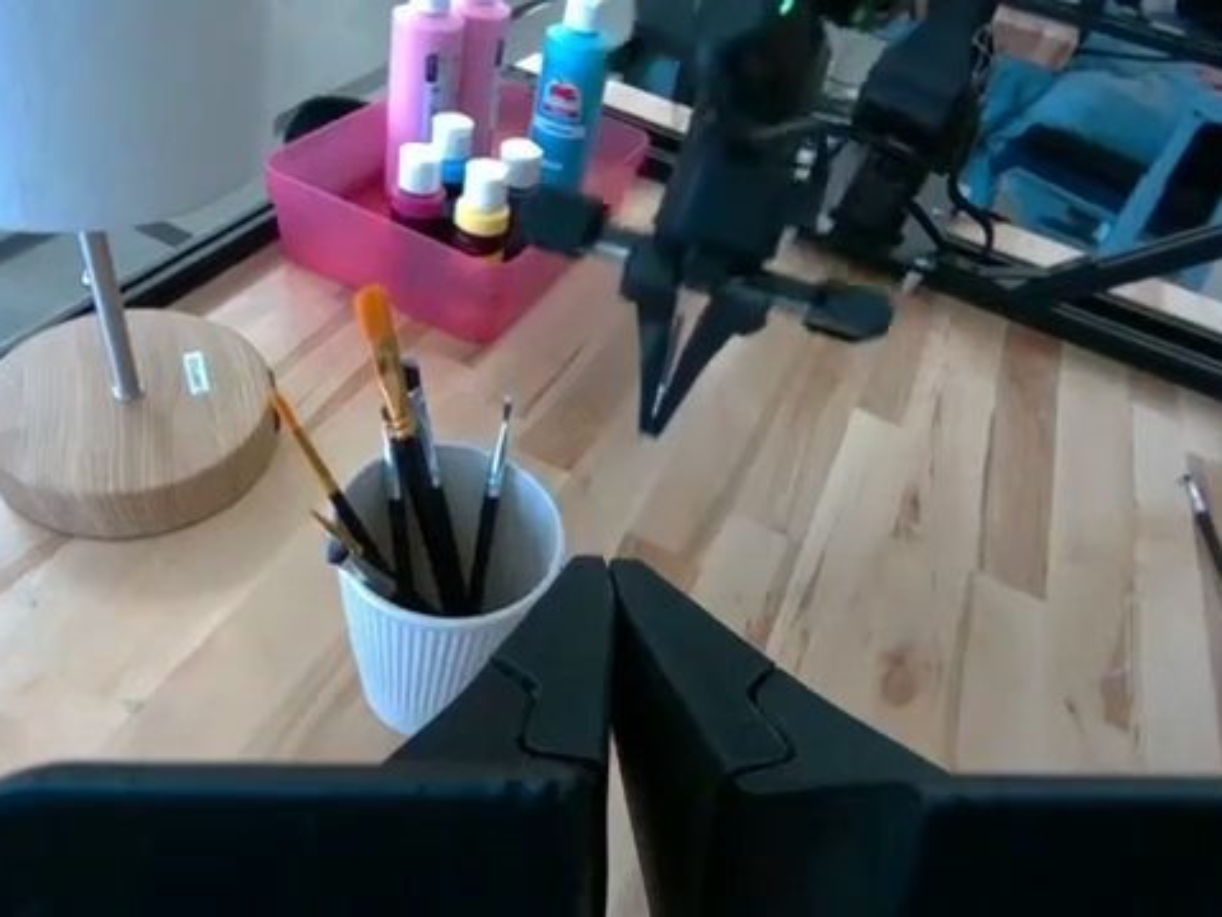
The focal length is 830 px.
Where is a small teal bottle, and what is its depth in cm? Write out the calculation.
Pixel: (576, 42)
Edges: (537, 87), (602, 98)
Span in the image = √((602 - 537)² + (98 - 87)²) = 66 px
Real span ≈ 4.8 cm
Distance = focal length × real span / span in the image = 830 × 4.8 / 66 = 60.4 cm
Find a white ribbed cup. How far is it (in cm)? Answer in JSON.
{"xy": [423, 653], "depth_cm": 28.0}
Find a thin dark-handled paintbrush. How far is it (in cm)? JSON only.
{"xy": [479, 584], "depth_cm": 32.2}
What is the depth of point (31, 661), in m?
0.347
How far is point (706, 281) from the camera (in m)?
0.392
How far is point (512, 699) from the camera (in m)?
0.068
